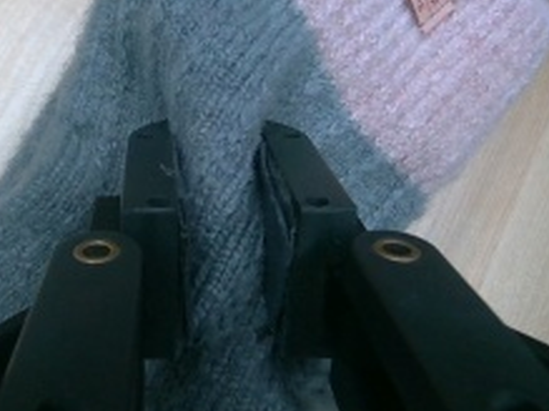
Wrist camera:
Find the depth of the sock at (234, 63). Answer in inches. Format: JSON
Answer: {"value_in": 4.2}
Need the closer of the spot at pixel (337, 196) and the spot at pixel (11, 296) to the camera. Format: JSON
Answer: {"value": "spot at pixel (337, 196)"}
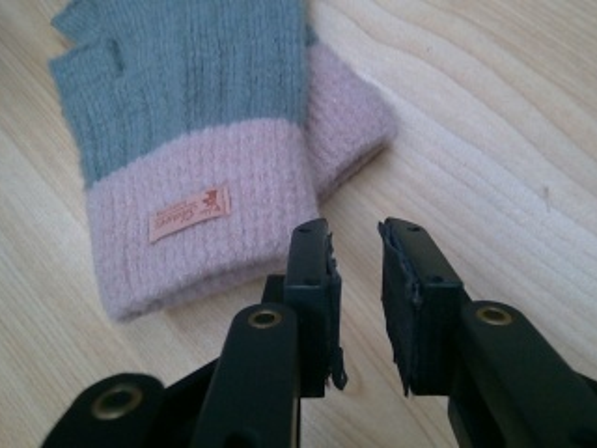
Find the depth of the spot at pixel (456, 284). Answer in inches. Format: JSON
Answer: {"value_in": 2.8}
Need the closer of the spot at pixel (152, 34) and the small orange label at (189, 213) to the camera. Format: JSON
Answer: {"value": "small orange label at (189, 213)"}
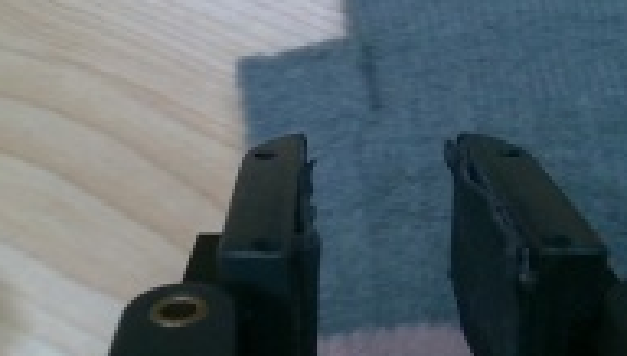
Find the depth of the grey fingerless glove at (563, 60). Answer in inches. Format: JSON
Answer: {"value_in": 6.3}
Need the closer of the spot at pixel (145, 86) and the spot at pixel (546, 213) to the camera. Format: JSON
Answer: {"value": "spot at pixel (546, 213)"}
